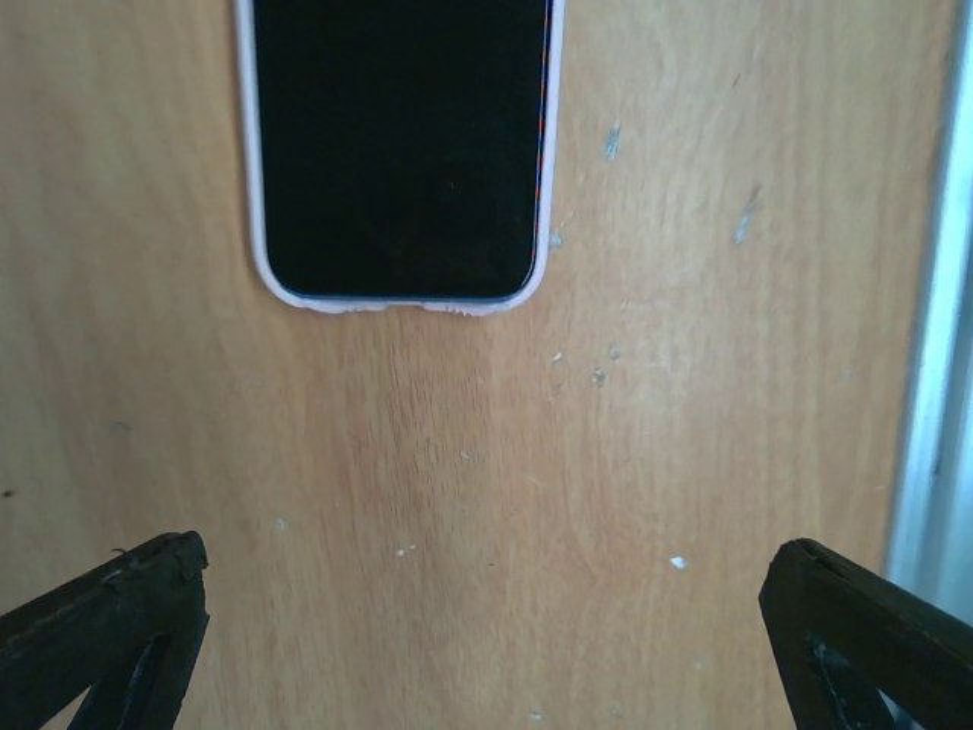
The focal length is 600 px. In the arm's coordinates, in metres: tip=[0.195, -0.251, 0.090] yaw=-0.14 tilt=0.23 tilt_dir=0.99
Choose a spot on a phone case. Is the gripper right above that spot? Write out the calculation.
Phone case: at (329, 304)
Spot straight below the gripper: (460, 403)
Offset right in the picture ≈ -0.036 m
Offset up in the picture ≈ 0.030 m
Picture right, in the arm's axes = (cos(yaw), sin(yaw)) = (cos(-0.14), sin(-0.14)) = (0.990, -0.140)
Picture up, in the arm's axes = (-sin(yaw), cos(yaw)) = (0.140, 0.990)
Move = offset right * picture right + offset up * picture up = -0.036 * (0.990, -0.140) + 0.030 * (0.140, 0.990) = (-0.031, 0.035) m
Goal = tip + move = (0.195, -0.251) + (-0.031, 0.035) = (0.164, -0.216) m
Length of the move = sqrt((-0.031)^2 + 0.035^2) = 0.047 m
Lined up (within 0.02 m)? 0.047 >= 0.02, so no
